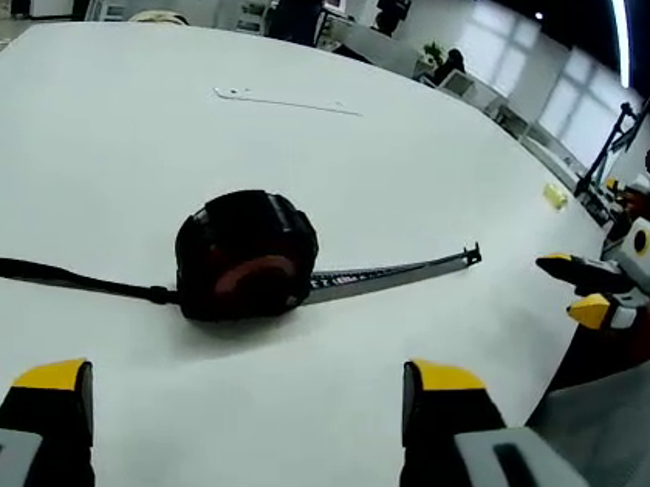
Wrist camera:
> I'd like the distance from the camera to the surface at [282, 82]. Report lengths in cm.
61.2 centimetres
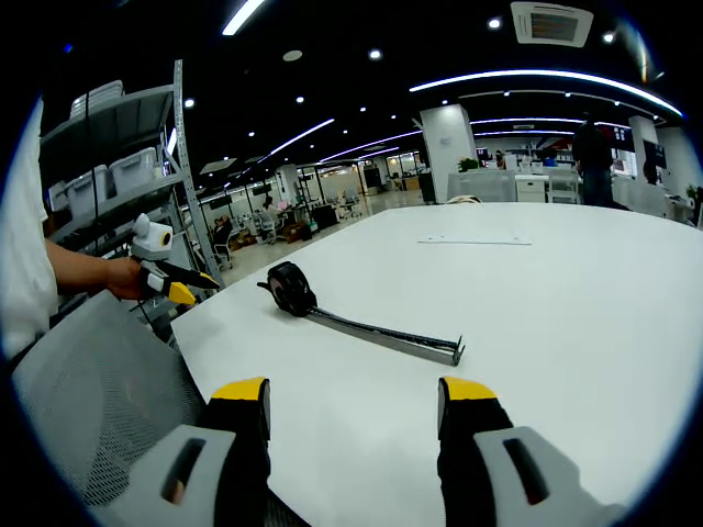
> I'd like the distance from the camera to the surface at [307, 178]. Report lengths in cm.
548.6 centimetres
